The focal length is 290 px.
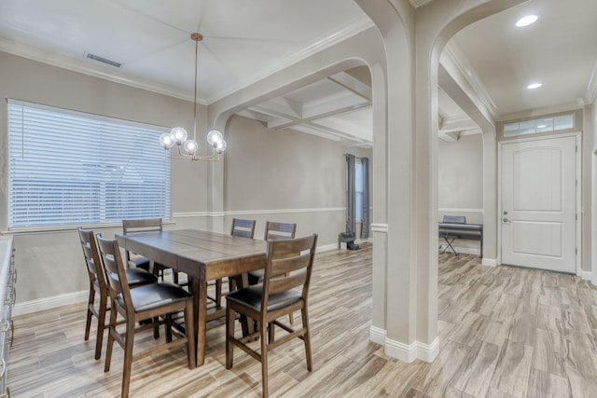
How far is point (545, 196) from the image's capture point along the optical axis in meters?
4.84

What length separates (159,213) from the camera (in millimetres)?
4031

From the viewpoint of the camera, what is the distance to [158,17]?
2.51 meters

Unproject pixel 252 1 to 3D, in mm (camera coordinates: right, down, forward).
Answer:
(-365, -1561, 2301)

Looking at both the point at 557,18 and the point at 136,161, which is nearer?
the point at 557,18

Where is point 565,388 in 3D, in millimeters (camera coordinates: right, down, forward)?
(1698, 1203, 1852)

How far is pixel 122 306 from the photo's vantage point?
1880mm

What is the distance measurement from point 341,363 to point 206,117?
3.80m

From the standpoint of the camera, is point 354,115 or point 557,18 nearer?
point 557,18

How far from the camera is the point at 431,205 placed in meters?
2.14

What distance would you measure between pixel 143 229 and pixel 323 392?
2825 mm

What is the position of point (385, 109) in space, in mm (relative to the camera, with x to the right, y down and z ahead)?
(692, -711, 2312)

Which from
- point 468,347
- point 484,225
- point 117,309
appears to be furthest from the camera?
point 484,225

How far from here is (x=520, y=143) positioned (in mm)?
5059

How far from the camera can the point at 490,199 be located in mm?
5203

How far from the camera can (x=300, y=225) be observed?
607cm

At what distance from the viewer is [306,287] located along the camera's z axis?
2.01 metres

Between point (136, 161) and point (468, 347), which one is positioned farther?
point (136, 161)

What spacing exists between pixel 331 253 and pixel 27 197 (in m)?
5.00

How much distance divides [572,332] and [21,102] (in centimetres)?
575

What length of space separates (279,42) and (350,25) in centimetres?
72

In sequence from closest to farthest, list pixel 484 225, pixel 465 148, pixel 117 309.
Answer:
pixel 117 309 → pixel 484 225 → pixel 465 148

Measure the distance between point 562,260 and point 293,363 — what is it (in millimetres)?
5026
